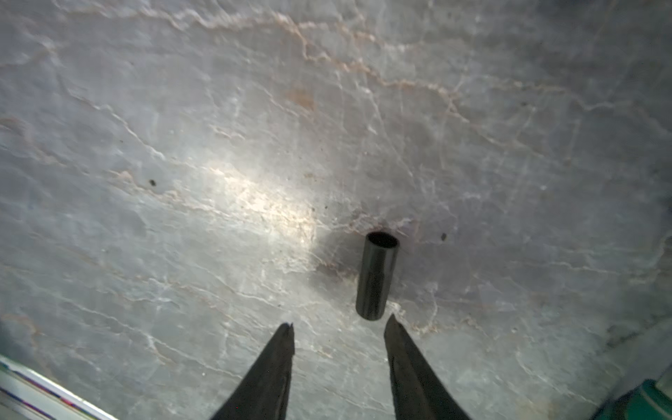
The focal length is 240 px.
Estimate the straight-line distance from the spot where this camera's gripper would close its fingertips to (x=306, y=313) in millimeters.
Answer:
30

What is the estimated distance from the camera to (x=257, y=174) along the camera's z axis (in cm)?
10.1

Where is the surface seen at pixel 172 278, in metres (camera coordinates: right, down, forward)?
(-0.088, 0.037, 0.123)

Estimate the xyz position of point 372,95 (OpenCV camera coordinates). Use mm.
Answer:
(12, -37, 87)

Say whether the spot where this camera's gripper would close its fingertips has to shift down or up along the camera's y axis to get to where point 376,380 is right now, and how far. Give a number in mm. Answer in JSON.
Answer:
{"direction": "down", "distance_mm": 39}

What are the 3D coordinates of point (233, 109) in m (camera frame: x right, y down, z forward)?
(-0.043, -0.035, 0.094)

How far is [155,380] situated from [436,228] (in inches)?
7.53

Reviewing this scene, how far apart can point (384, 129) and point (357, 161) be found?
0.015 m

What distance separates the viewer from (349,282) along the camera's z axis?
11.1 centimetres

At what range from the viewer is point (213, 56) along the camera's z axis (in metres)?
0.090

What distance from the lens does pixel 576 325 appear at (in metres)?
0.103

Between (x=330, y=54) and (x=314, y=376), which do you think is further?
(x=314, y=376)

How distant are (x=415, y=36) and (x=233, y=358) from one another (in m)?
0.171

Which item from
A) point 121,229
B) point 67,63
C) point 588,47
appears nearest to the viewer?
point 588,47

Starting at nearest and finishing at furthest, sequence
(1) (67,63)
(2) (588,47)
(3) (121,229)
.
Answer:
(2) (588,47), (1) (67,63), (3) (121,229)

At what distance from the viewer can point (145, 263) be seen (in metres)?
0.123

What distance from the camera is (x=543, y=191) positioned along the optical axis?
8.9 cm

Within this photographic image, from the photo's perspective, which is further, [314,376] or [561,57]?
[314,376]

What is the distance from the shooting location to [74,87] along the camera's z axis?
10.0 cm

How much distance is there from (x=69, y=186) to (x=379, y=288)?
15.5cm

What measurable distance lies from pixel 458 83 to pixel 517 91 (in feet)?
0.065

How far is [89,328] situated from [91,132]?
4.55 inches

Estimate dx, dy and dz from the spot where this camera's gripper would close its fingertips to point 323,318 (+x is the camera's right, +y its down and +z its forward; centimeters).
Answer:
(-0.7, 0.4, 2.4)

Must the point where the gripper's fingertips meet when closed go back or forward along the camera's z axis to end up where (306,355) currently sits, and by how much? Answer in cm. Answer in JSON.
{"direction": "forward", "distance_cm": 3.3}

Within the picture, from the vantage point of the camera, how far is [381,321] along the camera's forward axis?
11.5cm

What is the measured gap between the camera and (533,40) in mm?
76

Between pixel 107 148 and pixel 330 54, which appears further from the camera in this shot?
pixel 107 148
